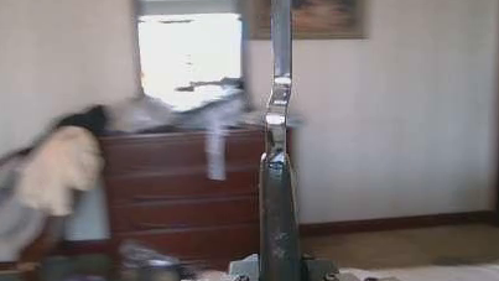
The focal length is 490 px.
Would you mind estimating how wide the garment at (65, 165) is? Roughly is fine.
That'd be about 0.33 metres.

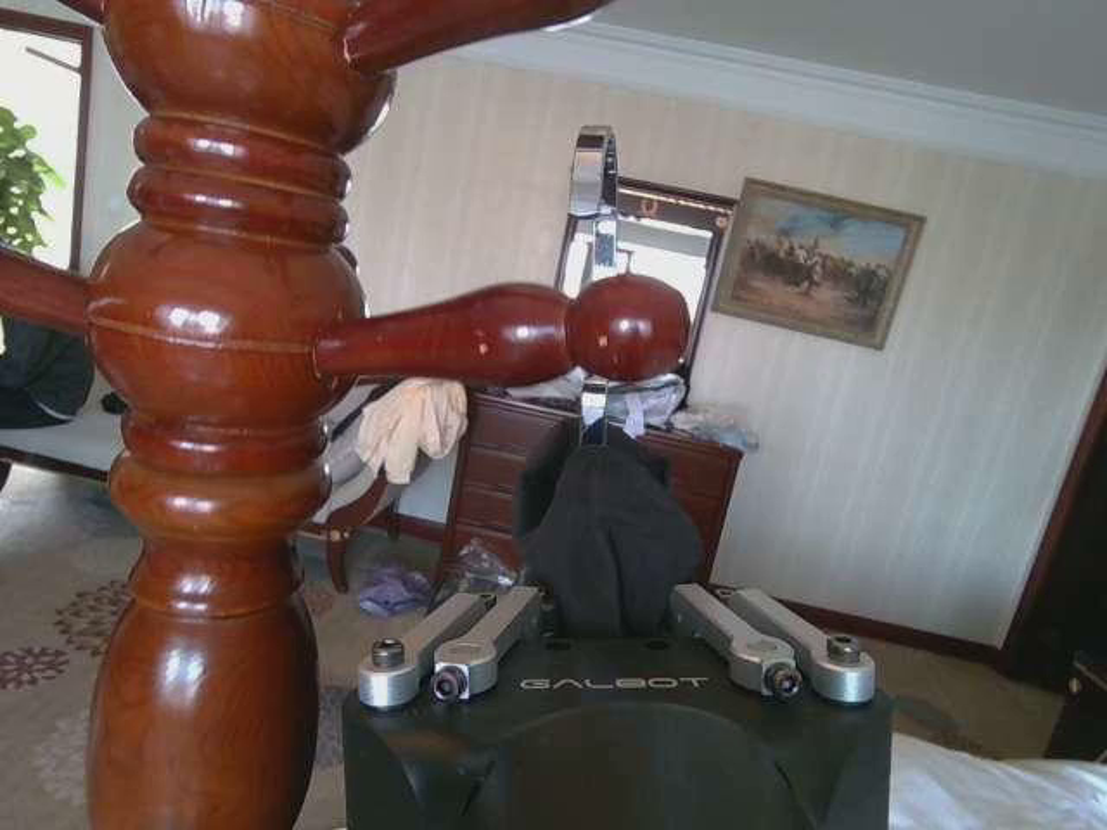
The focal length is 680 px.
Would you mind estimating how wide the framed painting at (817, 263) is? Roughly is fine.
That'd be about 0.82 metres.

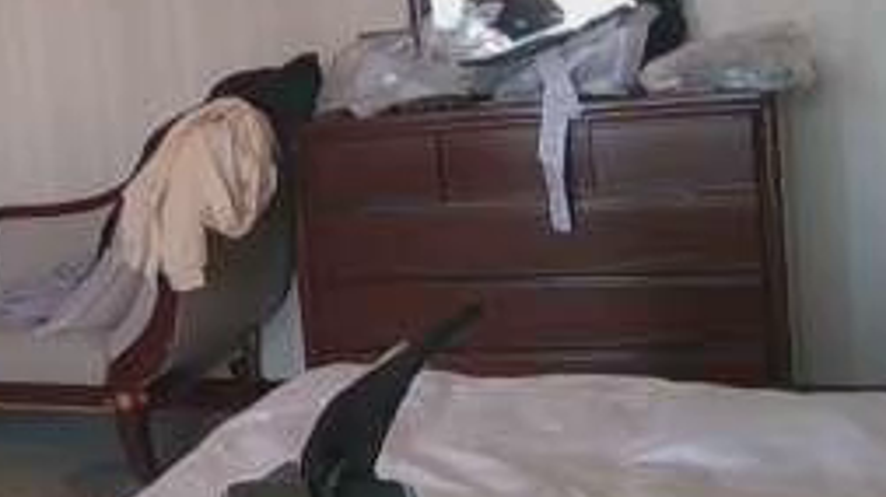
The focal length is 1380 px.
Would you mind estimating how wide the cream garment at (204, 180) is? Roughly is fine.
That'd be about 0.30 metres.

